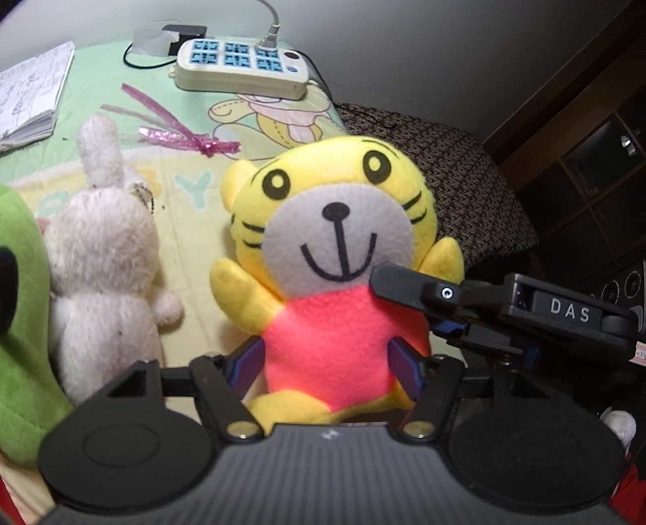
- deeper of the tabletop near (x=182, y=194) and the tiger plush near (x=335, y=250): tabletop
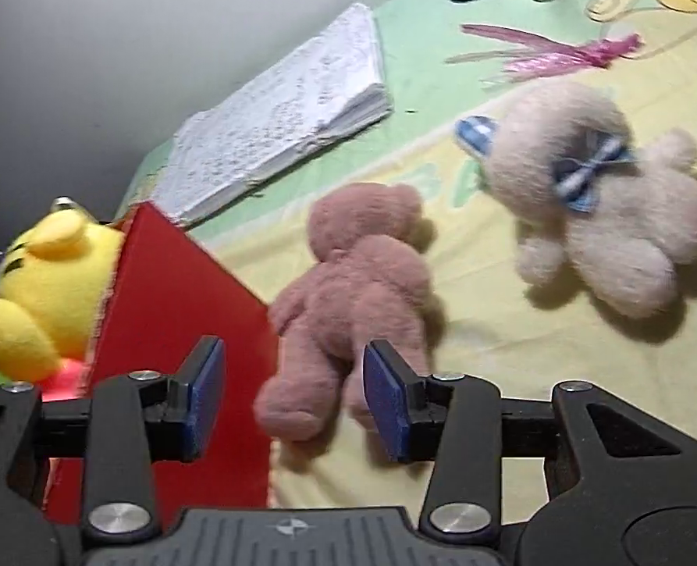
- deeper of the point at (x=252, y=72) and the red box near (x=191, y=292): point at (x=252, y=72)
